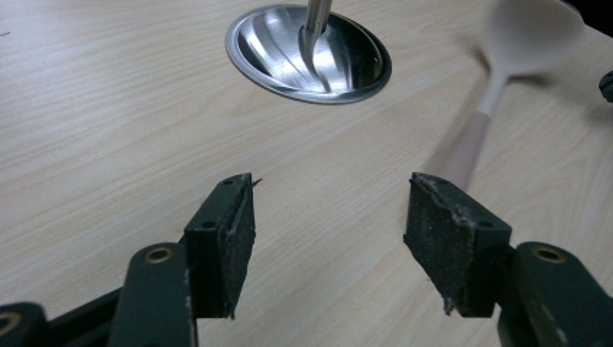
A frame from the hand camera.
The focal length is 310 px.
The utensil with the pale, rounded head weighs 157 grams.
Which is closer to the camera if you compare the spoon near (469, 136) and the spot at pixel (65, 214)? Reply in plain English.
Answer:
Should be the spot at pixel (65, 214).
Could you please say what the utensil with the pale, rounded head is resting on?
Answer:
It is resting on the table.
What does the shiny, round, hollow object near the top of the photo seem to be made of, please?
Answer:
Metal
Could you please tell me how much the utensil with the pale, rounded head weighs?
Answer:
157 grams
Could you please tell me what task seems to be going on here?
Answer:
Handling kitchen utensils with a gripper
